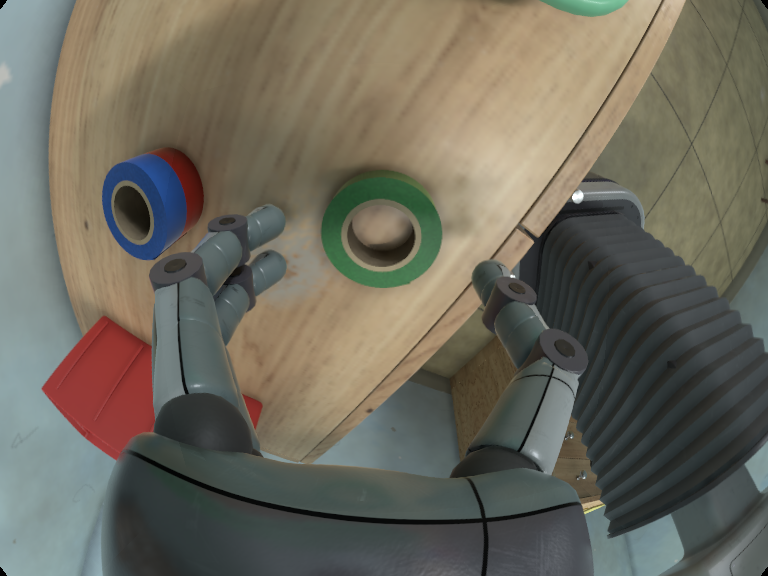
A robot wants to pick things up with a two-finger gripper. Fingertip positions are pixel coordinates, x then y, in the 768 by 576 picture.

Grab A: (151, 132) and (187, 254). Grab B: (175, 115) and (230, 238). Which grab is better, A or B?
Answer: A

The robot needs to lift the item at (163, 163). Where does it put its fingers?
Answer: [[141, 139], [186, 252]]

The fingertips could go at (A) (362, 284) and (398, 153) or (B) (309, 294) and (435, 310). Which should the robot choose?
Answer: A

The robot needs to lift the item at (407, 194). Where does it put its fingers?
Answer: [[308, 218], [455, 236]]

